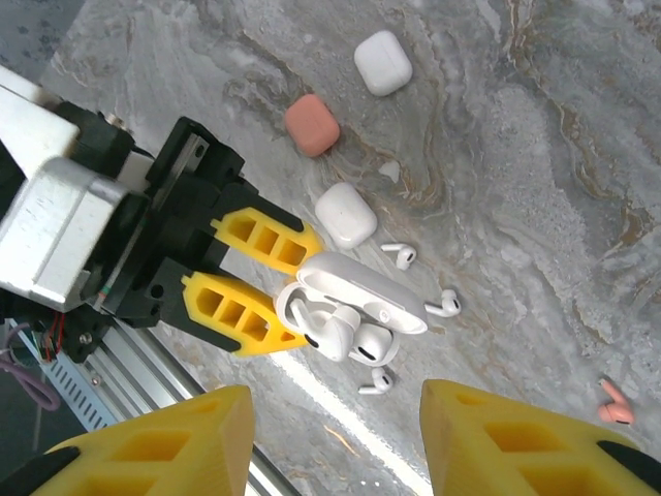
(1) Please indicate whether the white stemmed earbud at [407, 255] is to the left or right of the robot's gripper in the image.
Solution: Right
(2) To be at the white stemmed earbud at [407, 255], must the white charging case at [332, 278] go farther from the camera or closer to it?
Solution: Farther
